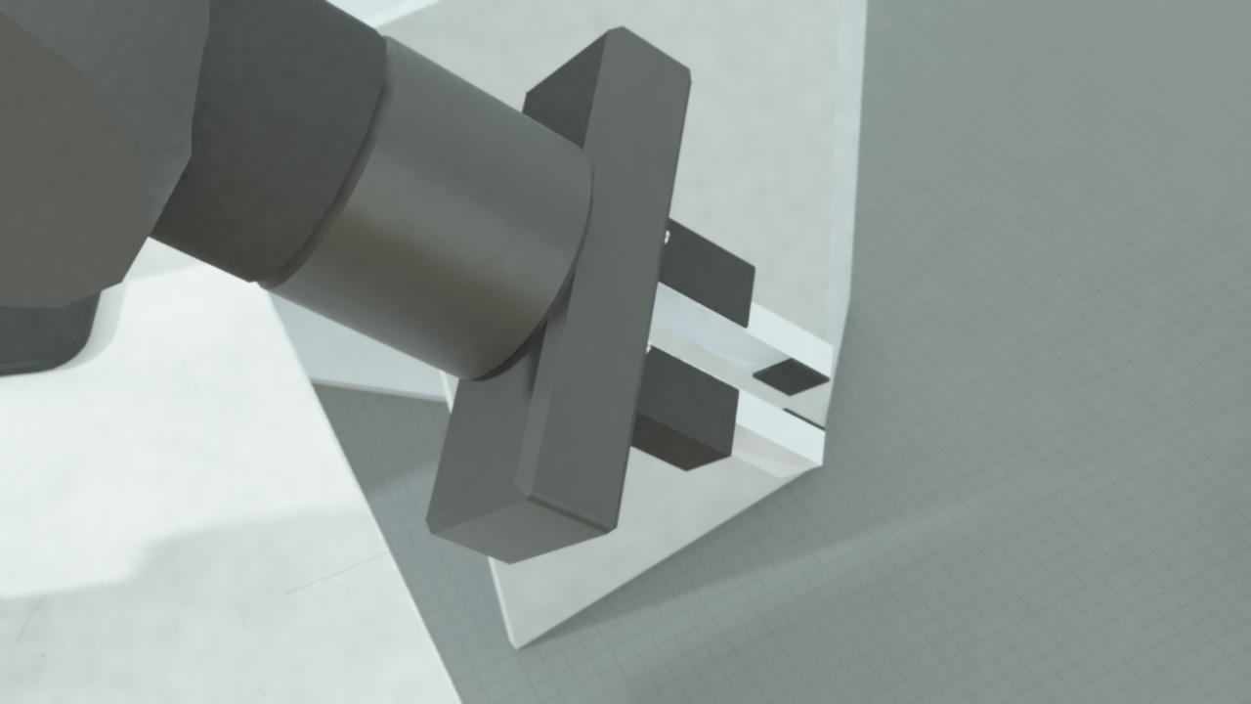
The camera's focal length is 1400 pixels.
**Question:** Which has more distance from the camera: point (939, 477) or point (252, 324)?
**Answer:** point (939, 477)

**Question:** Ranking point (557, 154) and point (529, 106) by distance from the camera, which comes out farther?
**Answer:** point (529, 106)

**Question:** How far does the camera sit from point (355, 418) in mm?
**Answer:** 1820

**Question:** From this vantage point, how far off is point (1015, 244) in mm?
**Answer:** 1943

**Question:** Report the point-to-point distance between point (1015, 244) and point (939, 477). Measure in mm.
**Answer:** 427

